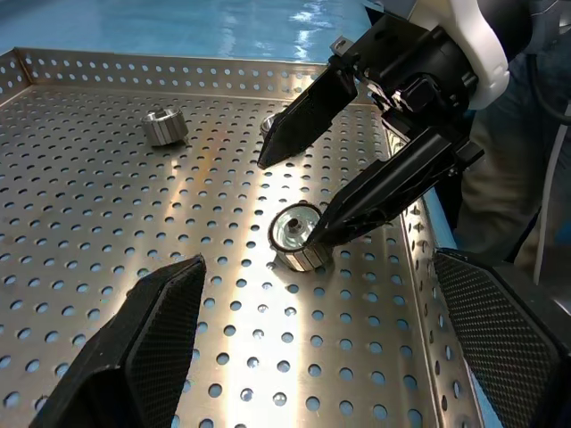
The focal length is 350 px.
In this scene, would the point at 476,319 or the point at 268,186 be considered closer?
the point at 476,319

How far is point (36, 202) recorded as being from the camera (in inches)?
10.10

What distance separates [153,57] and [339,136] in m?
0.211

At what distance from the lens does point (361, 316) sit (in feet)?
0.648

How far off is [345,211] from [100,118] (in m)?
0.295

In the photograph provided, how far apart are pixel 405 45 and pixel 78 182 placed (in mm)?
251

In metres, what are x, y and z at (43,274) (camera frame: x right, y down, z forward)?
(-0.150, 0.036, 0.215)

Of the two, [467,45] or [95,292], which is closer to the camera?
[467,45]

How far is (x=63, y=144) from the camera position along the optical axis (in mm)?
309

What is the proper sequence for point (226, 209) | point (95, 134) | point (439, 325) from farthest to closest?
point (95, 134)
point (226, 209)
point (439, 325)

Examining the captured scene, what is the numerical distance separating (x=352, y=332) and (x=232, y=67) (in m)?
0.291

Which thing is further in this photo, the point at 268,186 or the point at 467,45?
the point at 268,186

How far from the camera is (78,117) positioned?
13.43 inches

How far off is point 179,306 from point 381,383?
0.133 metres

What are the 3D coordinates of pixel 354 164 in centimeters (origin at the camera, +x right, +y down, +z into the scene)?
(5.7, -4.3, 29.1)

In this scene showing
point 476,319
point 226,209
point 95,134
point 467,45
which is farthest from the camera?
point 95,134

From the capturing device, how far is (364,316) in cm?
19.8

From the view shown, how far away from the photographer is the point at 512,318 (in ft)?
0.230

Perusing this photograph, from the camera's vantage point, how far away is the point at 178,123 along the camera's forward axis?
307mm

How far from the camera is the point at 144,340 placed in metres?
0.066

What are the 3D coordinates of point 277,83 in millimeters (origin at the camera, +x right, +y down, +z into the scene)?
(-8, -141, 368)

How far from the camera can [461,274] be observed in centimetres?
9.1

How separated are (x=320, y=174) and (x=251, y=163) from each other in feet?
0.191
